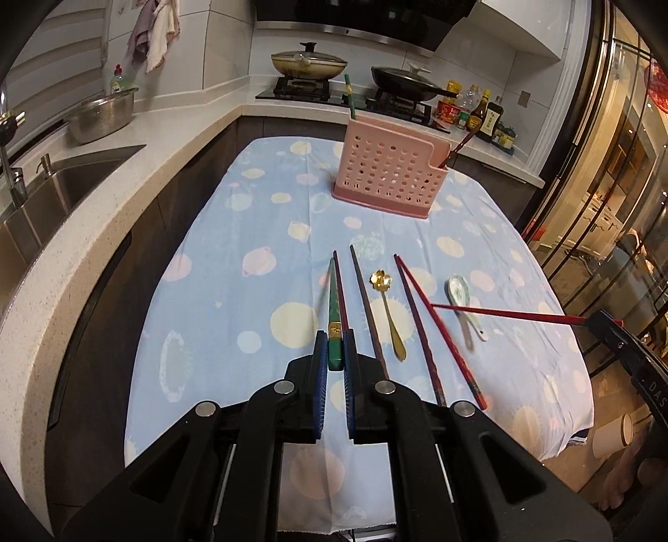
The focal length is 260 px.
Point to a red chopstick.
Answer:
[505, 314]

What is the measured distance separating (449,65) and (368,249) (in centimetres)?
137.2

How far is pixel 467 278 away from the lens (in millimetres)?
365

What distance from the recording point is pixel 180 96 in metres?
0.598

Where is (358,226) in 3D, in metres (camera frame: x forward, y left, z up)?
(0.396, -0.038, 0.069)

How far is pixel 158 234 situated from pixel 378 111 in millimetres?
857

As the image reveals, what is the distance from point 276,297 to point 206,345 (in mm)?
94

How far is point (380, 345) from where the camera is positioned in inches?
10.20

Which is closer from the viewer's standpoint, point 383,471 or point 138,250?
point 383,471

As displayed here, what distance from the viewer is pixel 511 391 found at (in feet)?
0.784

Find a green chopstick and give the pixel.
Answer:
(334, 320)

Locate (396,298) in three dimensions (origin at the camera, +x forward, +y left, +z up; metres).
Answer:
(0.312, -0.077, -0.035)

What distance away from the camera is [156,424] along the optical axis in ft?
0.515

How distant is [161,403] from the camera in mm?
172

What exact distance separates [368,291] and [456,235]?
0.243 m

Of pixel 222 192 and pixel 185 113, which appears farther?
pixel 185 113

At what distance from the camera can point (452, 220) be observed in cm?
47.8

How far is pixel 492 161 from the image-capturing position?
0.818 m

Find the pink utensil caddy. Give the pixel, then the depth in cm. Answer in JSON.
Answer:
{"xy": [390, 173], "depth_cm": 39.3}

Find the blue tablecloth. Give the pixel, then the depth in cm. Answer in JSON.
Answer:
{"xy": [208, 291], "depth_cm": 26.6}

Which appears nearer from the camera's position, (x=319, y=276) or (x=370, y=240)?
(x=319, y=276)
